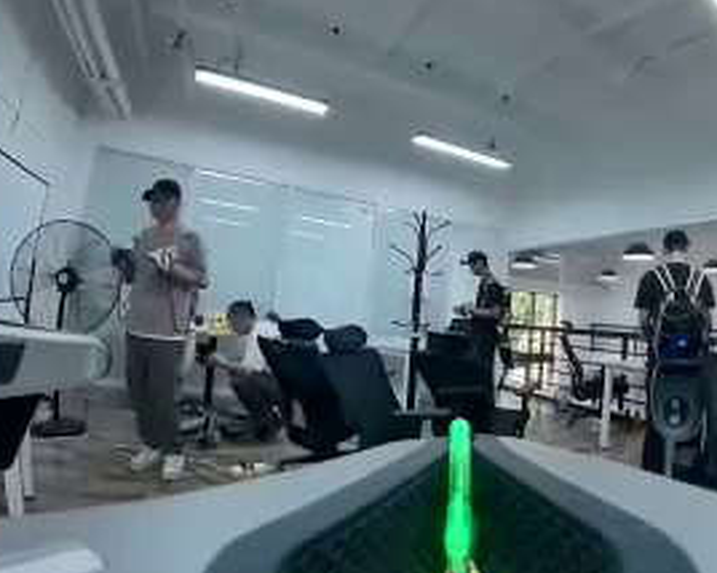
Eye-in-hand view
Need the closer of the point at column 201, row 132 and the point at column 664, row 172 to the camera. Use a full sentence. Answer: Checking the point at column 201, row 132 against the point at column 664, row 172, the one with less depth is the point at column 664, row 172.
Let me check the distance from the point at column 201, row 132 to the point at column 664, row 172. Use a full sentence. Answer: The actual distance between the point at column 201, row 132 and the point at column 664, row 172 is close to 5.15 metres.
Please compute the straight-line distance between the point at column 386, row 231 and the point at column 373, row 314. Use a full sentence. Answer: A string stretched from the point at column 386, row 231 to the point at column 373, row 314 would measure 1.05 metres.
